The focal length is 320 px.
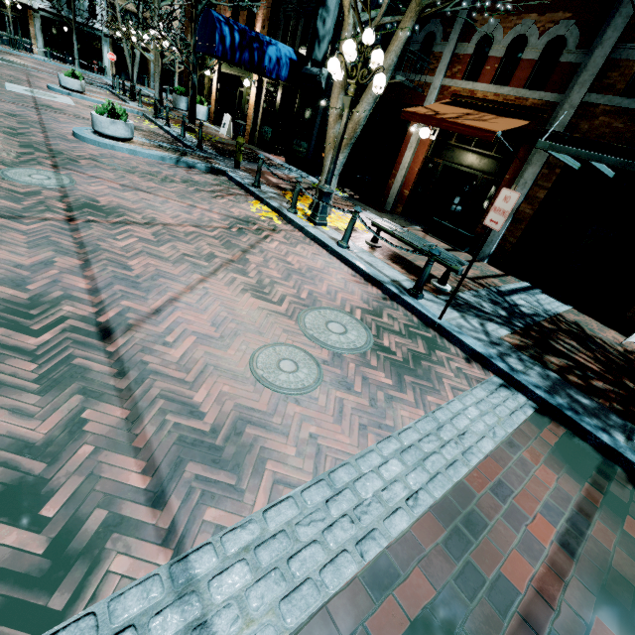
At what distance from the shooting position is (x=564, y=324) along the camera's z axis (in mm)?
6621

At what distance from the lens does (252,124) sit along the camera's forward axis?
16531mm

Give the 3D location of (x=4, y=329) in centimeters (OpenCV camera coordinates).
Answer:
(-268, 11, 272)

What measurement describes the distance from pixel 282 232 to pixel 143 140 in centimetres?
705

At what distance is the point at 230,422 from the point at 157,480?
652mm

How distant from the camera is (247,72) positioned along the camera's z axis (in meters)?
16.3

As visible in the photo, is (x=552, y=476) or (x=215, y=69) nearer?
(x=552, y=476)

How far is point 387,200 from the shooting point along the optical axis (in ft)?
39.9

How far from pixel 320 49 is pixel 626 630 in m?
15.4

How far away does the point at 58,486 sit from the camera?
74.4 inches

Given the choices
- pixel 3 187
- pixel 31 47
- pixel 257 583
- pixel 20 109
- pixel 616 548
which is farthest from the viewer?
pixel 31 47

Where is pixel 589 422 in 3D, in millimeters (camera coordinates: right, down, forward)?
(3232, 1242, 3768)

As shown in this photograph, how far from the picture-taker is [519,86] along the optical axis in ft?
28.2

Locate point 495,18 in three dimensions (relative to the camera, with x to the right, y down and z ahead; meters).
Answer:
(4.95, -8.31, 8.82)

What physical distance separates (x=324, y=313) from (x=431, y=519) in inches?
108

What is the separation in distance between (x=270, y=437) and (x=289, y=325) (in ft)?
5.42

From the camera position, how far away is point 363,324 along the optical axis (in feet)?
14.8

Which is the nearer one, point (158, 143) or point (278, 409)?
point (278, 409)

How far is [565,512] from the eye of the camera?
2.75 m

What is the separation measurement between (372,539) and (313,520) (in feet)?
1.38

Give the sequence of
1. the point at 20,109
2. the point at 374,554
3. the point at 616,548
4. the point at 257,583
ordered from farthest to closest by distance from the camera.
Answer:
the point at 20,109 → the point at 616,548 → the point at 374,554 → the point at 257,583

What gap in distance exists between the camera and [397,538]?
2178mm

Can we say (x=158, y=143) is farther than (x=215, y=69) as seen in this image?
No
